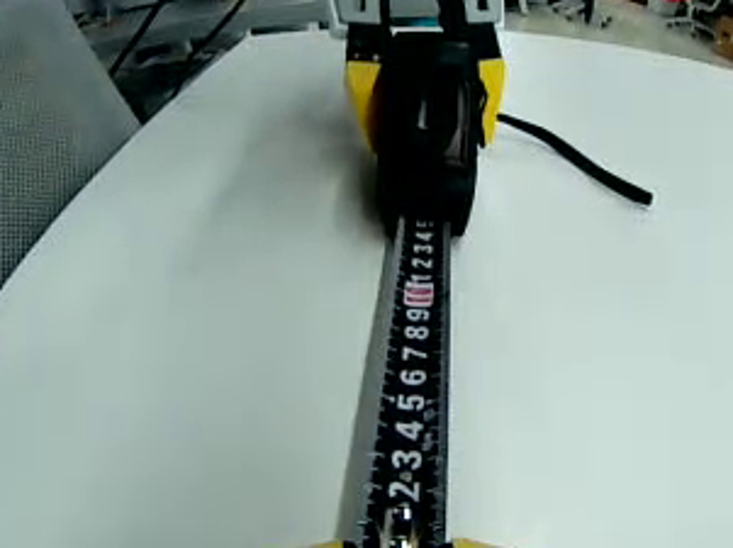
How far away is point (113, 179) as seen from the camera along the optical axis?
313 mm

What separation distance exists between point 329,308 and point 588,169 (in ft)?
0.595

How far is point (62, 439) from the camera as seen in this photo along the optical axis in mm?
162

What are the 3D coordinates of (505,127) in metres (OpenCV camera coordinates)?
(0.094, -0.102, 0.336)

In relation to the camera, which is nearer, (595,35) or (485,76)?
(485,76)

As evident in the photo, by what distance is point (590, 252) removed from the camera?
229 mm

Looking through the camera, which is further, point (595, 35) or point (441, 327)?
point (595, 35)

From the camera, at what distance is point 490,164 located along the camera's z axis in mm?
295

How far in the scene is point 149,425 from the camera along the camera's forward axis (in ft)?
0.548

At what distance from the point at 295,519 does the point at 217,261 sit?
13.3cm

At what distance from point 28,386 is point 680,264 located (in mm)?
306

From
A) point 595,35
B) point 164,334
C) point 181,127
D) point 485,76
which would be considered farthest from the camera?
point 595,35

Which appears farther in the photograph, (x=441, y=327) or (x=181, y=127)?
(x=181, y=127)

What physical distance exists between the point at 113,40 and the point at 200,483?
1.232 meters

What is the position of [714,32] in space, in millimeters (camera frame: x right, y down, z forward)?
(3068, -2253, 3491)

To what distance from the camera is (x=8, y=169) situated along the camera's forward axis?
0.274 metres

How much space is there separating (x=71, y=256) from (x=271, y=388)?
15.5 cm

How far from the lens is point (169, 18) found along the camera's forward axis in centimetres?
108.7

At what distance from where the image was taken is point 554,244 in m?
0.234

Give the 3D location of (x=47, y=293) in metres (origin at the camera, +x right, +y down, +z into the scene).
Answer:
(-0.163, 0.008, 0.227)

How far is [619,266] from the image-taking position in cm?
22.0

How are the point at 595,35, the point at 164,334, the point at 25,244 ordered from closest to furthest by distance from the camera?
the point at 164,334 → the point at 25,244 → the point at 595,35

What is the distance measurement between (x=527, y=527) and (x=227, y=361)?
122 millimetres
